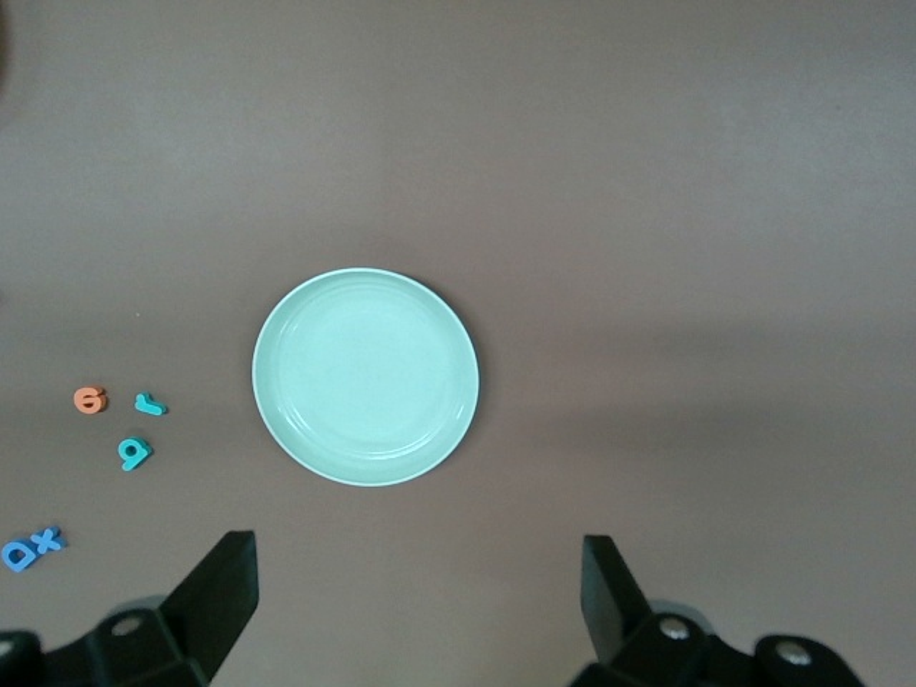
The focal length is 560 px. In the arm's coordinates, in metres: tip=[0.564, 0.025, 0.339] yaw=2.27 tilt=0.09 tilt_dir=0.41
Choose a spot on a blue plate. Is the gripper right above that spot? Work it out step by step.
Blue plate: pixel (367, 379)
Going straight down, the gripper lands at: (454, 340)
Gap right in the picture ≈ -0.081 m
Gap up in the picture ≈ -0.039 m
Picture right, in the arm's axes = (cos(yaw), sin(yaw)) = (cos(2.27), sin(2.27)) = (-0.644, 0.765)
Picture up, in the arm's axes = (-sin(yaw), cos(yaw)) = (-0.765, -0.644)
Move = gap right × picture right + gap up × picture up = -0.081 × (-0.644, 0.765) + (-0.039) × (-0.765, -0.644) = (0.082, -0.037) m
New position = tip + move = (0.564, 0.025) + (0.082, -0.037) = (0.646, -0.012) m
Length of the move = √(0.082² + (-0.037)²) = 0.090 m
Lined up (within 0.02 m)? 0.090 ≥ 0.02, so no
